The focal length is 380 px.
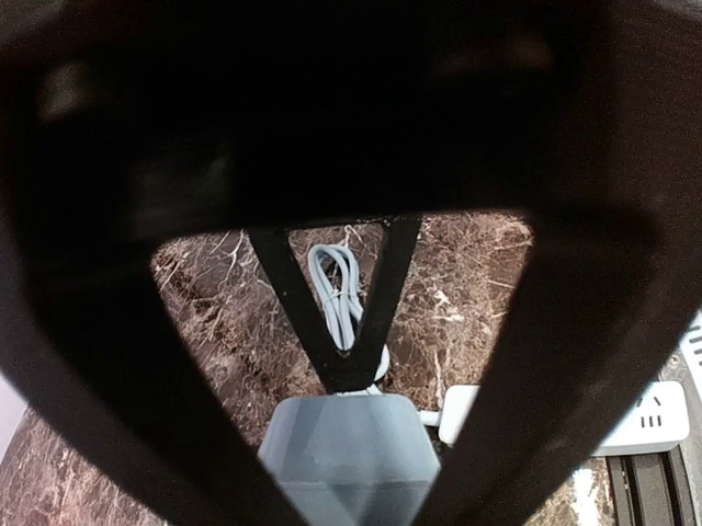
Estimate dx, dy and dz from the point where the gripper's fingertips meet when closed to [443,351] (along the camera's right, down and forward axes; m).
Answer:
(0.082, 0.018, 0.205)

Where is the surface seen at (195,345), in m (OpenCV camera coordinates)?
(-0.165, 0.092, 0.397)

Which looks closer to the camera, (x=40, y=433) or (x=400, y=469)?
(x=400, y=469)

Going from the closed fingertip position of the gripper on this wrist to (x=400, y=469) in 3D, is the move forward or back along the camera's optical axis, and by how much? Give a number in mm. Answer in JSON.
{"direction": "back", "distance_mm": 30}

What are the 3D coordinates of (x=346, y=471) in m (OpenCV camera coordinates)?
(0.001, 0.038, 0.063)

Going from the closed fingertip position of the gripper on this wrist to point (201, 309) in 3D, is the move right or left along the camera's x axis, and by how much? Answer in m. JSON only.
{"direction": "left", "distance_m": 0.177}

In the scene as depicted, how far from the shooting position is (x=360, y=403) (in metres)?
0.10

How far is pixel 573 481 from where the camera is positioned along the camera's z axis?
0.605 ft

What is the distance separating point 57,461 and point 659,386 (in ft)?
1.94

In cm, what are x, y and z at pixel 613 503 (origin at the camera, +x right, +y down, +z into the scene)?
(17.3, 15.3, 16.2)

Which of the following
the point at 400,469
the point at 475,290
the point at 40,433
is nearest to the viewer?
the point at 400,469

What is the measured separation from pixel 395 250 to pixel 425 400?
18.3 centimetres

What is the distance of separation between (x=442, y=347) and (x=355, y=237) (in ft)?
0.63

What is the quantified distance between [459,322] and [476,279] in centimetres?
5.2

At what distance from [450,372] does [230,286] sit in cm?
29.1

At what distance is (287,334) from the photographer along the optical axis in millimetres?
368

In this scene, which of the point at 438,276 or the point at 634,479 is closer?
the point at 634,479

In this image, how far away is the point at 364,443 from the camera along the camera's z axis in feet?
0.24

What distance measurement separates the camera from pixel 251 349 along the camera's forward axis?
36.9 centimetres

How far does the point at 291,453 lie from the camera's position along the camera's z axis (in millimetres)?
71

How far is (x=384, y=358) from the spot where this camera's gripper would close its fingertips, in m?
0.21

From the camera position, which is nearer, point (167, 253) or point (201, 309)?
point (201, 309)

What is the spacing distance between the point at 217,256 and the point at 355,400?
462 mm

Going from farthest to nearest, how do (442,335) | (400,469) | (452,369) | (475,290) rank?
(475,290) > (442,335) > (452,369) > (400,469)

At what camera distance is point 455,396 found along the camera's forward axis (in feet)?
0.78

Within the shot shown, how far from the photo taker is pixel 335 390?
5.23 inches

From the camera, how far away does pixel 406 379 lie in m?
0.29
